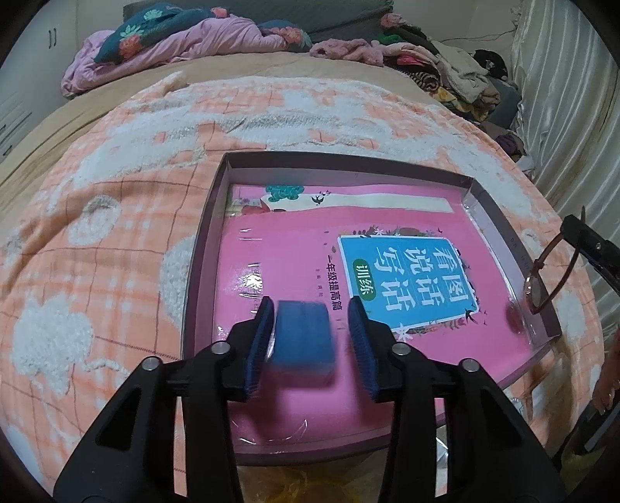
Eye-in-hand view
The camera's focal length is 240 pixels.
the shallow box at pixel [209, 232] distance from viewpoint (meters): 0.154
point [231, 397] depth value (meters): 0.061
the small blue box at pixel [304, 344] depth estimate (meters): 0.117
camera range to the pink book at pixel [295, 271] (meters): 0.171
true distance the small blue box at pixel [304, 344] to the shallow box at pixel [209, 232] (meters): 0.097
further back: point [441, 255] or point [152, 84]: point [152, 84]
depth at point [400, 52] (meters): 1.054
